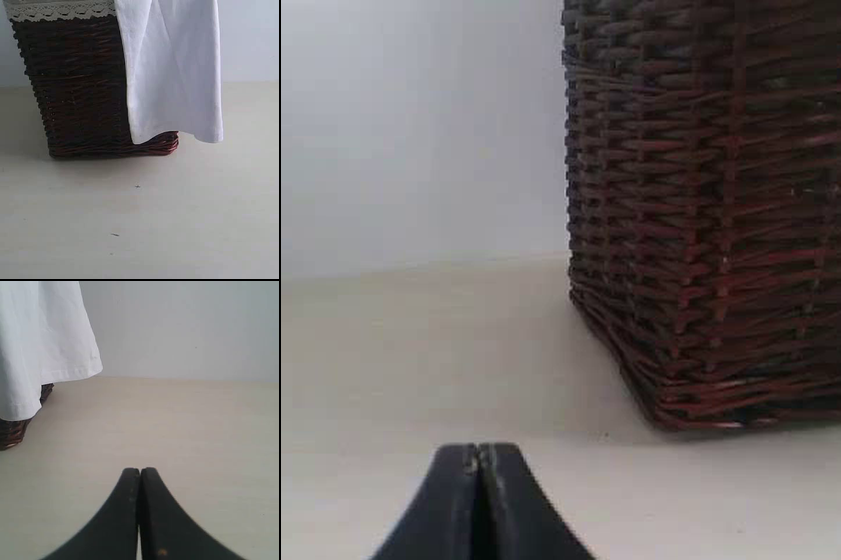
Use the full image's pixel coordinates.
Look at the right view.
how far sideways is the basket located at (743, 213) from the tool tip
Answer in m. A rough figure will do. Right 0.14 m.
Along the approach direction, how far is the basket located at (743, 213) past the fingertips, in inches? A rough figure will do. 10 in.
